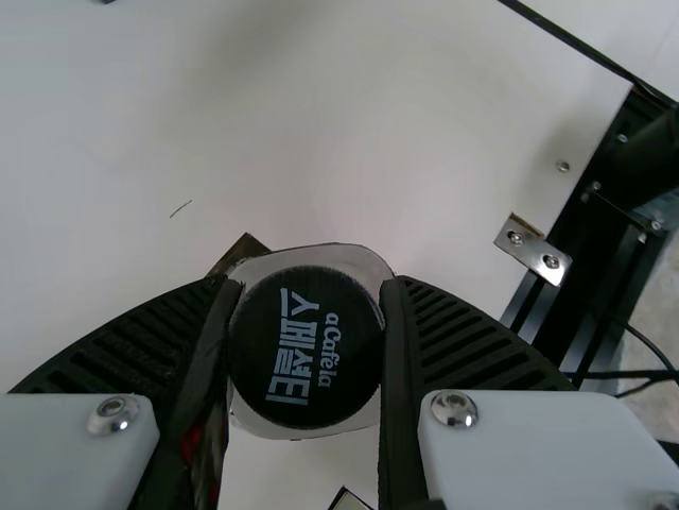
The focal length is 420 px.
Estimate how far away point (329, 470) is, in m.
0.311
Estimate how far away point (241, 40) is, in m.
0.410
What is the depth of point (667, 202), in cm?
38.8
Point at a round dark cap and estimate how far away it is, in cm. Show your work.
Pixel: (305, 332)
Edge pixels: (305, 267), (305, 428)
Size in the image = 428 - 267 = 161 px
Actual size ≈ 3.8 cm
Distance = focal length · actual size / size in the image = 420 · 3.8 / 161 = 9.9 cm
